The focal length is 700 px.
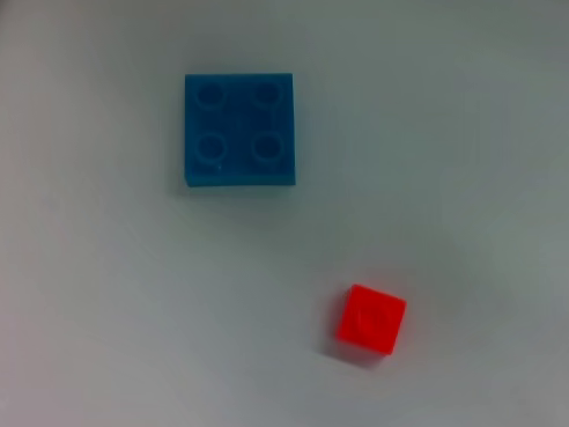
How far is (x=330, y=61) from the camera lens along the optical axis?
8.64 inches

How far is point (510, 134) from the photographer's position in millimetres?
214

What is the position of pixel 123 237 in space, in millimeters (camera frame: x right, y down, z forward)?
(-47, 7, 207)

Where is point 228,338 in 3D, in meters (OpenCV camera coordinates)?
(-0.016, 0.036, 0.200)

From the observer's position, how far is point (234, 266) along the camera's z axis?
0.20 m

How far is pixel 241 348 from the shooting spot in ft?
0.66

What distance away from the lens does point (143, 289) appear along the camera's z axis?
0.20 meters

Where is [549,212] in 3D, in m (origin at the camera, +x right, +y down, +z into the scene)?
(0.079, 0.000, 0.209)

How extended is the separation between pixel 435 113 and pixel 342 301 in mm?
64

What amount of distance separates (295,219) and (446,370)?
61 millimetres

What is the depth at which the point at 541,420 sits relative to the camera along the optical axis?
7.70 inches

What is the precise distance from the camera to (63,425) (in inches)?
7.66

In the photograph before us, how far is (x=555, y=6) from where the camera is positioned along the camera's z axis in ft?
0.73

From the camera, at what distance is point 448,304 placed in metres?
0.20

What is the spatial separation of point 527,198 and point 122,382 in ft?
0.42

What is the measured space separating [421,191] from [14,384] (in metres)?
0.13

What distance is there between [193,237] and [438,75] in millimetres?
90

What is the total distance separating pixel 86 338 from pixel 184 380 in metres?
0.03
